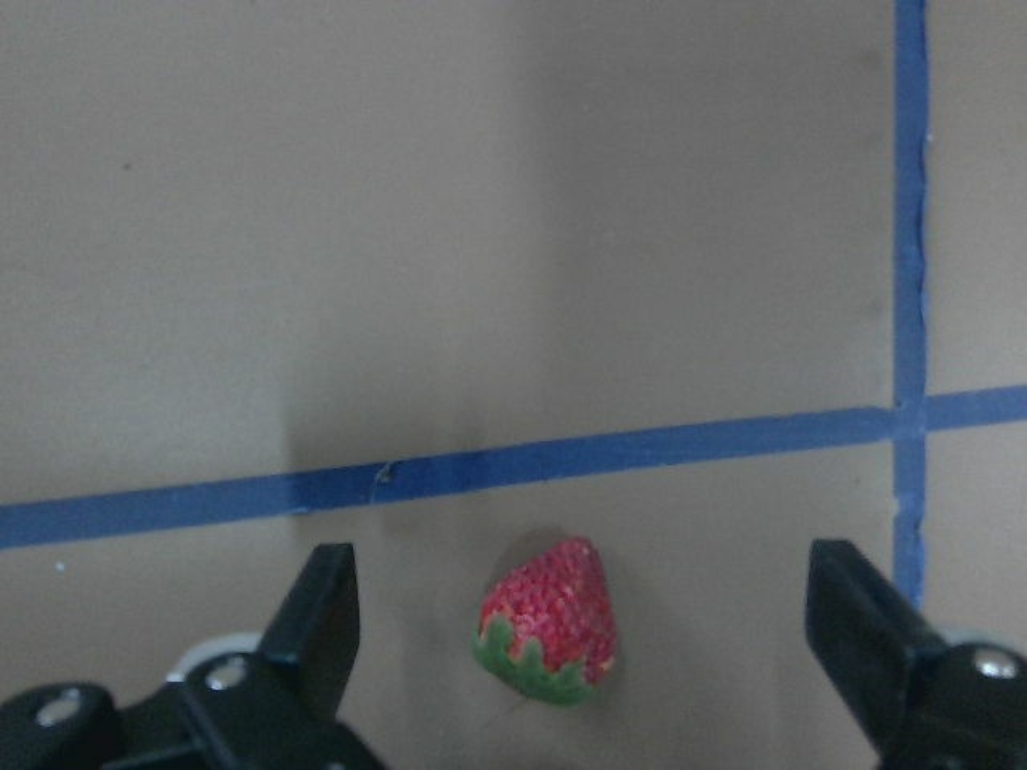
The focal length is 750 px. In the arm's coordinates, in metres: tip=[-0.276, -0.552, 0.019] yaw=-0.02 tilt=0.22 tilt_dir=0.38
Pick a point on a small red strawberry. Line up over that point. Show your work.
Small red strawberry: at (548, 618)
Going straight down, the gripper lands at: (560, 536)
Error right in the picture ~ -0.007 m
Error up in the picture ~ -0.011 m
Picture right, in the arm's axes = (cos(yaw), sin(yaw)) = (cos(-0.02), sin(-0.02)) = (1.000, -0.020)
Picture up, in the arm's axes = (-sin(yaw), cos(yaw)) = (0.020, 1.000)
Move = error right * picture right + error up * picture up = -0.007 * (1.000, -0.020) + (-0.011) * (0.020, 1.000) = (-0.007, -0.011) m
Goal = tip + move = (-0.276, -0.552) + (-0.007, -0.011) = (-0.283, -0.563) m
Length of the move = sqrt((-0.007)**2 + (-0.011)**2) = 0.013 m
Already lined up (within 0.02 m)? 0.013 < 0.02, so yes
